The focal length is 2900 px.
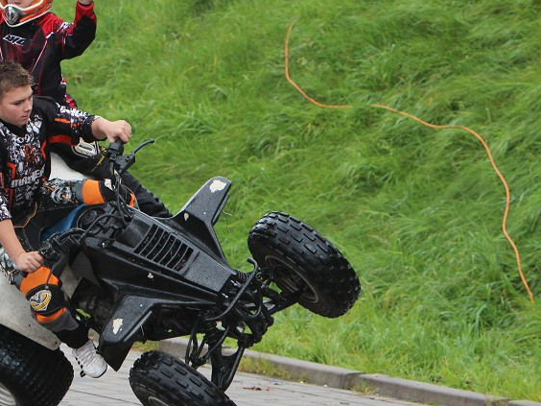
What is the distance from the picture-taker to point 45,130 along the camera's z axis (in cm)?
1457

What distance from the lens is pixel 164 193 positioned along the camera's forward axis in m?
25.7

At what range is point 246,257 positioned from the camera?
22.3m

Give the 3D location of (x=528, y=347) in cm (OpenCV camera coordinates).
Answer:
(168, 94, 1890)

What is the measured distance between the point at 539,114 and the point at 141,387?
33.4 ft

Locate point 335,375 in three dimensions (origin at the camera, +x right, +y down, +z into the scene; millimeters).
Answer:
(407, 1084, 18219)

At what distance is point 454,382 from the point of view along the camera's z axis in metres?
17.6

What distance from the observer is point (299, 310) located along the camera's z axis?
21000mm

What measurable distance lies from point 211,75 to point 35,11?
12.4m

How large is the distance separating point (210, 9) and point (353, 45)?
4.50 meters

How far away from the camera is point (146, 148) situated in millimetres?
26959

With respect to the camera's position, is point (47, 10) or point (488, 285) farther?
point (488, 285)

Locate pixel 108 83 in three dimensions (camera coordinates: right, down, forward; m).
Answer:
(-1.66, -1.23, 29.85)

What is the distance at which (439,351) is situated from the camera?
18.6 metres

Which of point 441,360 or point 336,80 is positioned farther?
point 336,80

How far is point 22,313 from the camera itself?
14.5 metres

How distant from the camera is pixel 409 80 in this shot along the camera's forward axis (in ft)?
83.6

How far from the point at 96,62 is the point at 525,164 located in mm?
9449

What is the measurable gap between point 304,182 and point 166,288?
420 inches

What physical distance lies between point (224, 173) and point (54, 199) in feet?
36.5

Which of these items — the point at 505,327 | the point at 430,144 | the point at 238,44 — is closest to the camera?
the point at 505,327

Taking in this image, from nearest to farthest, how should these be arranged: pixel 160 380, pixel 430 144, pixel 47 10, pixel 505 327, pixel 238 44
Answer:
pixel 160 380
pixel 47 10
pixel 505 327
pixel 430 144
pixel 238 44

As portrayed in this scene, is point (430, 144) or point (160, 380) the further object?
point (430, 144)
